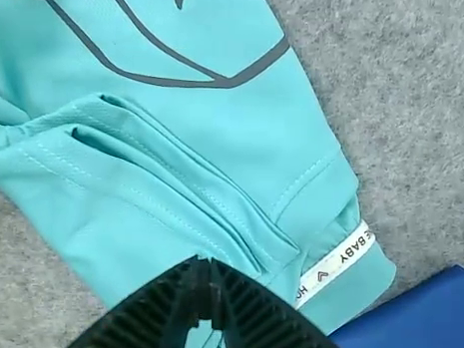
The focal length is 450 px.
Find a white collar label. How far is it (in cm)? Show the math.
Pixel: (333, 266)
Edges: (296, 298), (370, 232)
Size in the image = sqrt((370 - 296)^2 + (298 - 232)^2) = 99 px
True size: about 4.2 cm
Depth = focal length * true size / size in the image = 450 * 4.2 / 99 = 19.1 cm
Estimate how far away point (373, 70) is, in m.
0.191
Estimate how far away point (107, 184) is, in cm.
18.5
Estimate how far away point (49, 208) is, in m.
0.189
